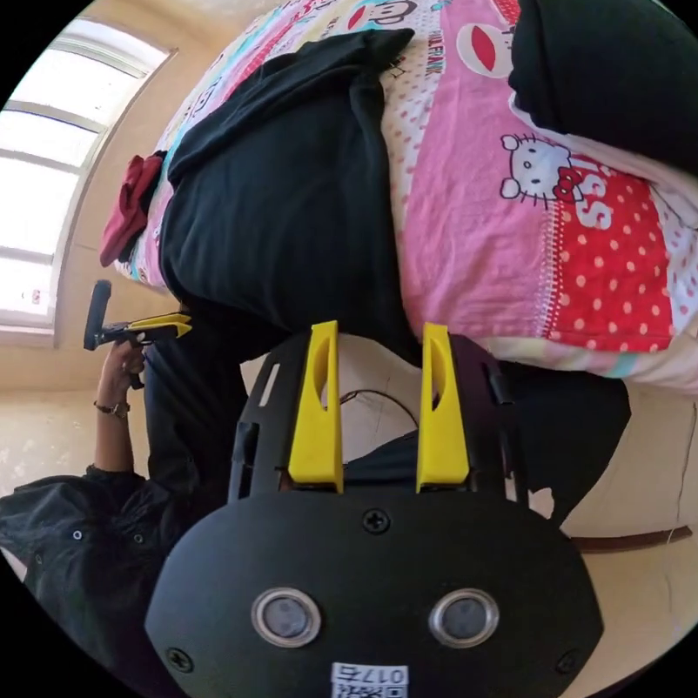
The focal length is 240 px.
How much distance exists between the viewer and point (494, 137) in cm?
15.9

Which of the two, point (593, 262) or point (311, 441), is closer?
point (311, 441)

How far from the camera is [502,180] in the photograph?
0.527ft

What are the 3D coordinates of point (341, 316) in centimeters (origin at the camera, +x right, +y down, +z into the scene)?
(-0.9, -3.7, 27.6)

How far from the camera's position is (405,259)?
8.51 inches

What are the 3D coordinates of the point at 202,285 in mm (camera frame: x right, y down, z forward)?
(-269, -111, 396)

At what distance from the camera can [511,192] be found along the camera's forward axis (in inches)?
6.23

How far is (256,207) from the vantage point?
301 millimetres

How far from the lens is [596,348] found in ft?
0.475

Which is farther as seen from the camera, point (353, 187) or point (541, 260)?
point (353, 187)

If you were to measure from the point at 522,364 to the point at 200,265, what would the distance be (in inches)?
19.71

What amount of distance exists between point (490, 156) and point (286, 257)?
25.4 centimetres

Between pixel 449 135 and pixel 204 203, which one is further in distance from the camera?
pixel 204 203

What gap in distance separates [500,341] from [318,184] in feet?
0.895

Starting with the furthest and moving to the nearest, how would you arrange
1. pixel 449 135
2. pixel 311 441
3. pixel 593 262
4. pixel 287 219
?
pixel 287 219 > pixel 449 135 > pixel 593 262 > pixel 311 441

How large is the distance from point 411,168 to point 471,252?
114mm

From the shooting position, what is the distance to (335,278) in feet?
0.855

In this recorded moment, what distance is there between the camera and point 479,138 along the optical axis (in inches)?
6.58

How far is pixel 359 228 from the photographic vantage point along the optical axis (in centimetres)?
23.6

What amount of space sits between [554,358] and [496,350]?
0.060 m

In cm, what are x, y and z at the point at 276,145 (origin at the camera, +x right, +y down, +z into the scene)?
(-12.1, -30.5, 28.8)

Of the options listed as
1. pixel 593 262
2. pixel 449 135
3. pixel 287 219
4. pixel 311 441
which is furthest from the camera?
pixel 287 219

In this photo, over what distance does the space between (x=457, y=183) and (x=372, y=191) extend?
0.292 ft
